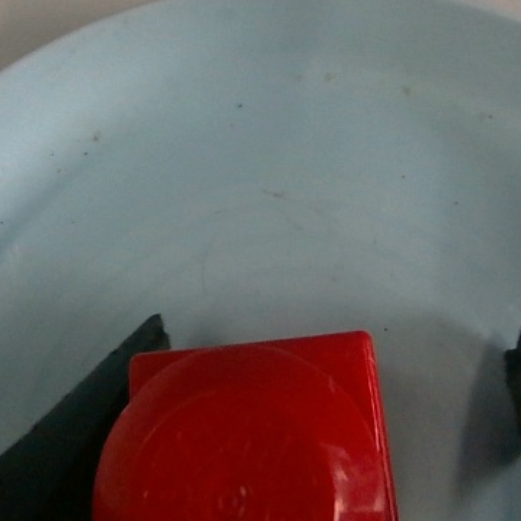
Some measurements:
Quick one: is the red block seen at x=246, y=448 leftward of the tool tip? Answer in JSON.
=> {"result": true}
